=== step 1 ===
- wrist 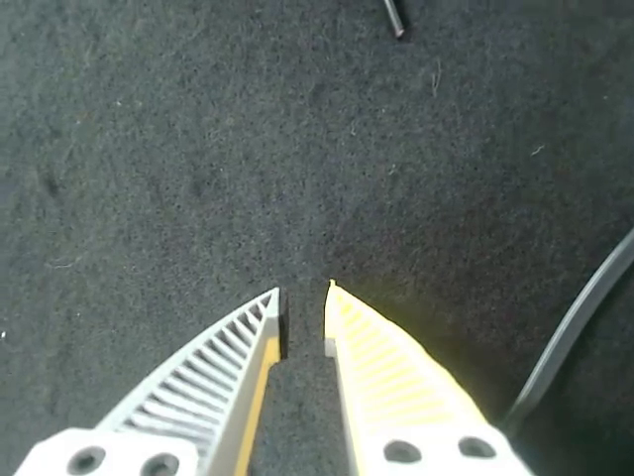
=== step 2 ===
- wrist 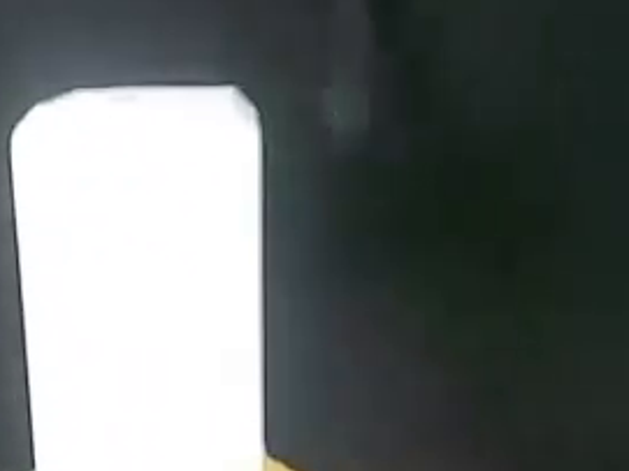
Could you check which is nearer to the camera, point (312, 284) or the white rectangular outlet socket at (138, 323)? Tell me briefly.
The white rectangular outlet socket at (138, 323), it seems.
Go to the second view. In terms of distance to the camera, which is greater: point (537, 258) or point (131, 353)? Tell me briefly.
The farther one is point (537, 258).
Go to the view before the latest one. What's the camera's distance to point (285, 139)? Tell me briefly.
The camera is 14.3cm from point (285, 139).
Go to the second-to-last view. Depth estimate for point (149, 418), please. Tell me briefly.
Depth: 8.1cm.
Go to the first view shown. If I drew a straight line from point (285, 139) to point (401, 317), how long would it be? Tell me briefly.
The distance is about 6.5cm.
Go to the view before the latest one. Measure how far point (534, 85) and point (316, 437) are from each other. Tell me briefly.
About 11.9cm.
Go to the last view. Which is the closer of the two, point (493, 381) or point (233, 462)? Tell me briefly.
Looks like point (233, 462).
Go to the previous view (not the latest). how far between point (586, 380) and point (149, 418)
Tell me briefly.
I get 10.6cm.
